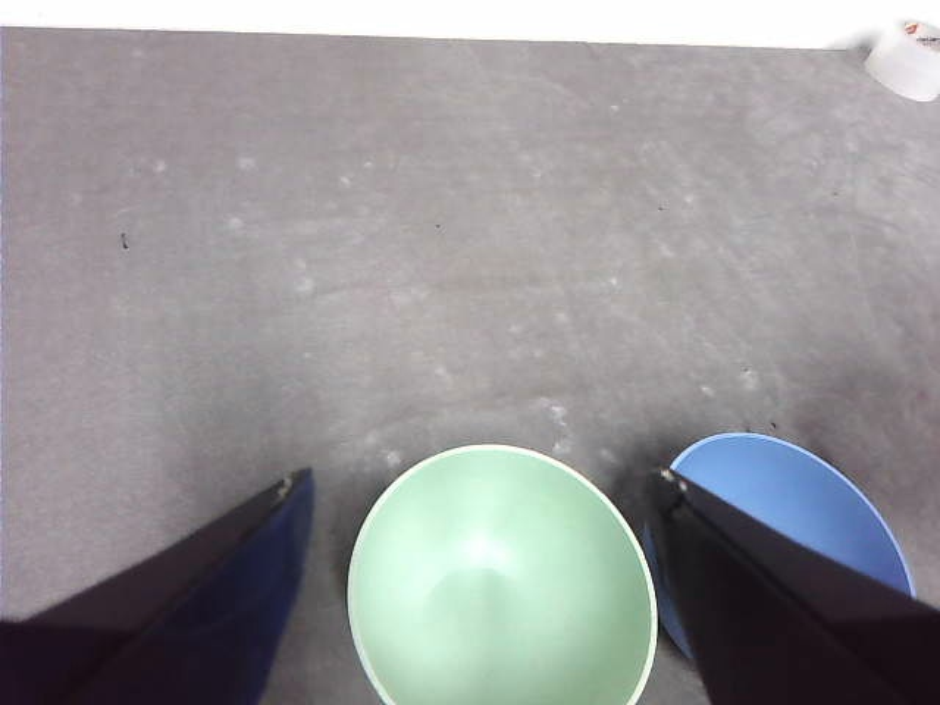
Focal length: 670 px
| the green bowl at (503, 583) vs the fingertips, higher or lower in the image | lower |
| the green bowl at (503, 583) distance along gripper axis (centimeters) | 20 |
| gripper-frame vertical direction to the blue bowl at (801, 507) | down |
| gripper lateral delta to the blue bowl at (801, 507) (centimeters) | right: 20 |
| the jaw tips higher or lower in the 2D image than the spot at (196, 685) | higher |
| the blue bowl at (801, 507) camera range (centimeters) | 42 |
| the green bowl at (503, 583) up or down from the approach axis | down |
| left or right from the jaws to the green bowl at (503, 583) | right |
